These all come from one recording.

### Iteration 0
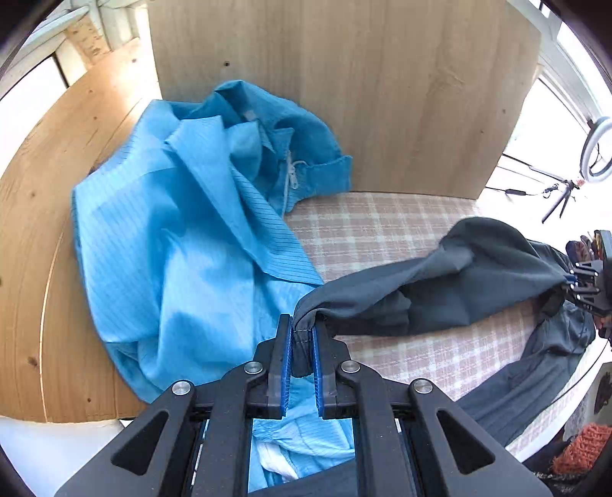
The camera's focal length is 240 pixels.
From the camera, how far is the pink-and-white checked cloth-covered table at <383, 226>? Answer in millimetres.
~350 mm

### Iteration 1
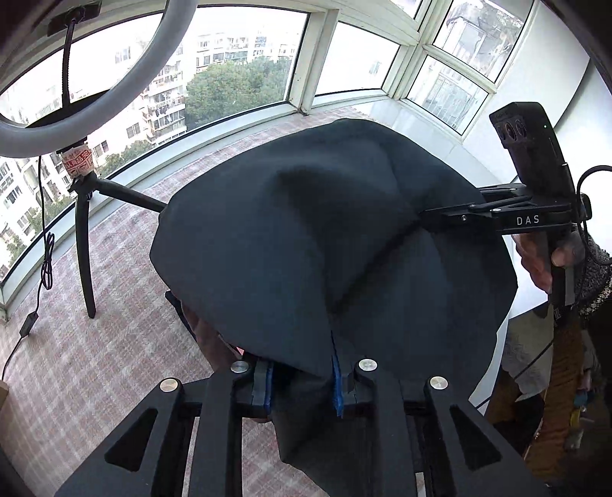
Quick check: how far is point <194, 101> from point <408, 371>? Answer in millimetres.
~588 mm
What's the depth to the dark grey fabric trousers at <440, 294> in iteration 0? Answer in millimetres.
~270 mm

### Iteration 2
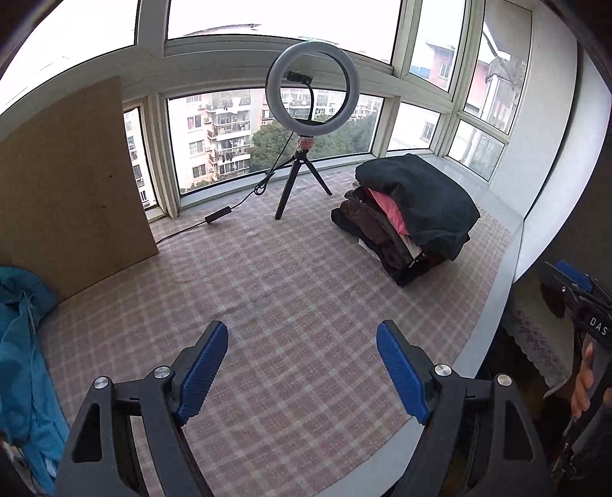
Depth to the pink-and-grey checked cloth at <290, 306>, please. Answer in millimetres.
~432 mm
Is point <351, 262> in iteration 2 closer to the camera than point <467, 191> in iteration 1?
No
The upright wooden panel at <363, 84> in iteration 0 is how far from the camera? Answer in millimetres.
~221 mm
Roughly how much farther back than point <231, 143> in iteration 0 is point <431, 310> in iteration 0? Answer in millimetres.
~53 mm
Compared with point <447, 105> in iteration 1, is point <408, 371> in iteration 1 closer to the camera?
Yes
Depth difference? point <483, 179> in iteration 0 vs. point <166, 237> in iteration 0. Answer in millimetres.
~140 mm
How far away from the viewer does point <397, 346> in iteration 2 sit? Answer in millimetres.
~87 mm
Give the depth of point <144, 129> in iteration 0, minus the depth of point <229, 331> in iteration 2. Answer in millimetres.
-227 mm
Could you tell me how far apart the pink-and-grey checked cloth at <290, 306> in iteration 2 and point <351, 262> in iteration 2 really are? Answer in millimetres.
~183 mm
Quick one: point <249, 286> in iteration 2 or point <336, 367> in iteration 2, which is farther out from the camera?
Point <249, 286> in iteration 2
